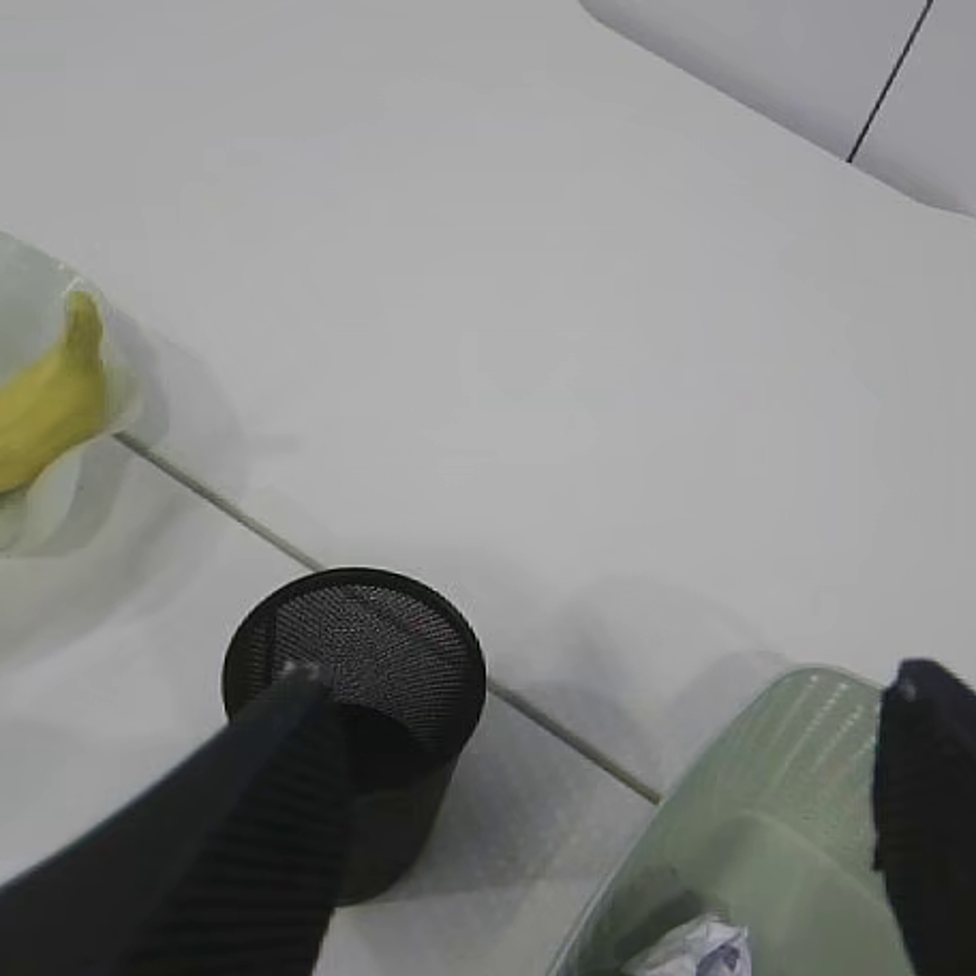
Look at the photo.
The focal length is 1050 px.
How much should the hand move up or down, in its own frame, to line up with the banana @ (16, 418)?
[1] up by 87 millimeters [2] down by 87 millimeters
2
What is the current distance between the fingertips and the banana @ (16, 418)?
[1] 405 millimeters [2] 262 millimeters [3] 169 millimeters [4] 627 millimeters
1
